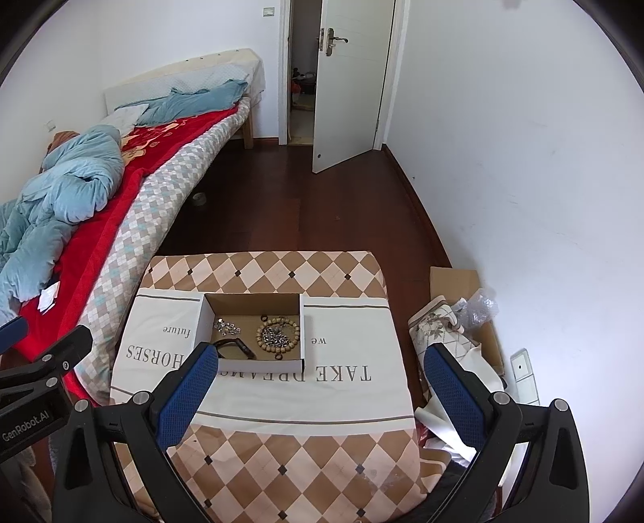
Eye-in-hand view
- Okay, the spot at 262,296 versus the spot at 157,90: which one's closer to the camera? Tell me briefly.
- The spot at 262,296 is closer.
- I want to know how far the spot at 244,249 is from the camera. Tell me briefly.
- Somewhere near 47 in.
- ok so the spot at 225,295 and the spot at 378,472, which one is further away from the camera in this shot
Tell me briefly.
- That's the spot at 225,295.
- Please report the distance between the lens and the spot at 351,94. Tell me briefly.
- About 56 in from the camera.
